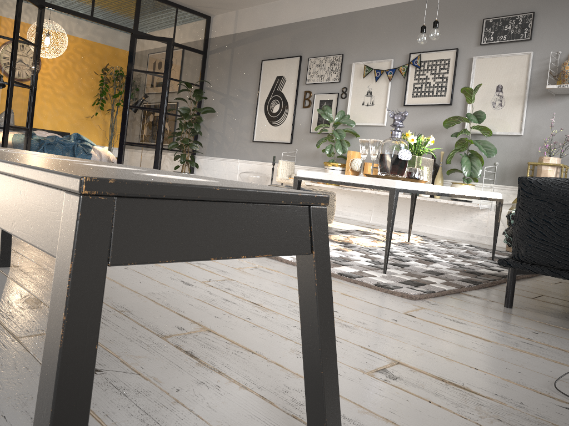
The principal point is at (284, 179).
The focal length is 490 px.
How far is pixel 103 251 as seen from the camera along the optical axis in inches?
19.7

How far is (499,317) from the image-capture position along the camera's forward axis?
1.98 m

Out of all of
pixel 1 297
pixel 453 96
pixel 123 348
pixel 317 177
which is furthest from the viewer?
pixel 453 96

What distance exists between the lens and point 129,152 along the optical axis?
7.50m

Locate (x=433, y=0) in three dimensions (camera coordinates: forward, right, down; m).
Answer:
(5.48, 1.66, -2.00)

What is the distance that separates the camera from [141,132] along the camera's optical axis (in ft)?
24.6

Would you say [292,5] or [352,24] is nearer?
[352,24]

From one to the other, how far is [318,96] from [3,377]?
5.85 meters

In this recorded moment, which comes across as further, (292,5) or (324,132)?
(292,5)

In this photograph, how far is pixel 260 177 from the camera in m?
6.79

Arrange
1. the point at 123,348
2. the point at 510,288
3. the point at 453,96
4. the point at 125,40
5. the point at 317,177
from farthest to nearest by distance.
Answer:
the point at 125,40 → the point at 453,96 → the point at 317,177 → the point at 510,288 → the point at 123,348

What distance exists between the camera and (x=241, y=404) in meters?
1.01

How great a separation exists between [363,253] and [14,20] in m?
5.68

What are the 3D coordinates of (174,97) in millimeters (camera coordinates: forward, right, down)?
(8084, -1805, -1343)

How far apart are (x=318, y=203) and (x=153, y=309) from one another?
40.5 inches

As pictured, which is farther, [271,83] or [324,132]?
[271,83]

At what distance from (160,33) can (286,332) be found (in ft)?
23.5

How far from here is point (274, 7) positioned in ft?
24.0

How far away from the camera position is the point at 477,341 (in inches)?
64.1

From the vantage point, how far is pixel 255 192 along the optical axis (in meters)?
0.65

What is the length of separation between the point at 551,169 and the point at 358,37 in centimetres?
290

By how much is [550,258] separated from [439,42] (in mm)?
3901

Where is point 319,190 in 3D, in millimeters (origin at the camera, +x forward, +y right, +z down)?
(4846, 342, 109)
